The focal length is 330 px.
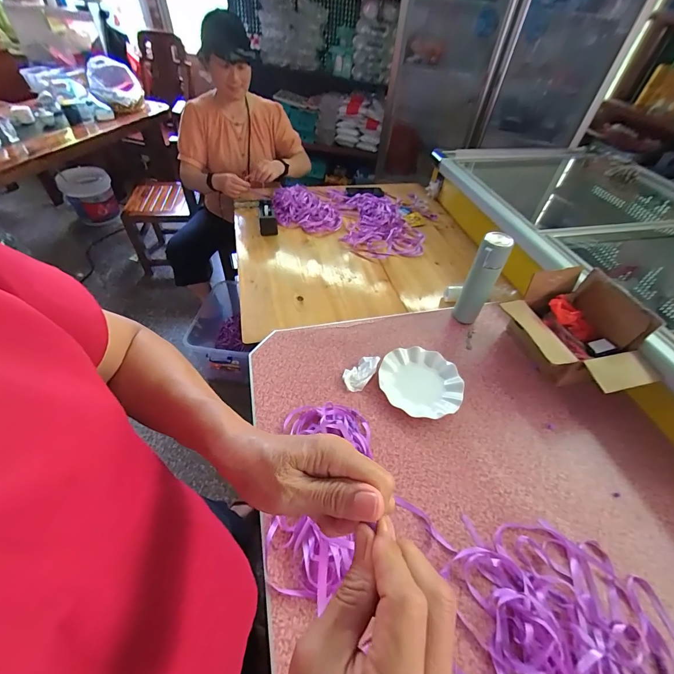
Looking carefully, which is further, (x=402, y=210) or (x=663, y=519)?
(x=402, y=210)

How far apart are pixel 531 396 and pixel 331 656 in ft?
2.38

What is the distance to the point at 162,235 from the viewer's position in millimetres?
2175

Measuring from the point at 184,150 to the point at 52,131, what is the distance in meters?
1.01

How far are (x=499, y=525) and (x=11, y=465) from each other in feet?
2.13

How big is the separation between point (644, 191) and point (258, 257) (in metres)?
1.98

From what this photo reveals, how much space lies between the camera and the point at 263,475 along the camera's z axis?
0.21 meters

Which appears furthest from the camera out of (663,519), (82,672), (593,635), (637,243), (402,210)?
(637,243)

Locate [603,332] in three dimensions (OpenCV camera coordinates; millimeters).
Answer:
(598, -12, 736)

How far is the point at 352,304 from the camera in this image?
1.02 meters

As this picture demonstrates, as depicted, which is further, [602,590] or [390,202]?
[390,202]

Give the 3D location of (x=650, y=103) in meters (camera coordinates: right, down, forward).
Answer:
(1.433, -1.070, 1.498)

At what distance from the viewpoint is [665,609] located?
1.615 feet

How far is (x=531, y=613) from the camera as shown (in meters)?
0.46

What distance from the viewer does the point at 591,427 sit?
69.0 centimetres

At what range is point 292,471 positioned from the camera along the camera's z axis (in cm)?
21.4

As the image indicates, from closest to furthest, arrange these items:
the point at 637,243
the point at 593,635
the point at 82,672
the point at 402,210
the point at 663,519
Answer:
the point at 82,672 < the point at 593,635 < the point at 663,519 < the point at 402,210 < the point at 637,243

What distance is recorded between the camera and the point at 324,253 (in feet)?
3.75

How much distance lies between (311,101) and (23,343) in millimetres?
2722

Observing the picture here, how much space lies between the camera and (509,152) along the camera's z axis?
1380 mm

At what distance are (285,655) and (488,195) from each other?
129.4 centimetres

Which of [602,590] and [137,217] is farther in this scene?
[137,217]

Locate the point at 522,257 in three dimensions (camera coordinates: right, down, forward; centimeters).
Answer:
(57.6, -24.8, 101.9)
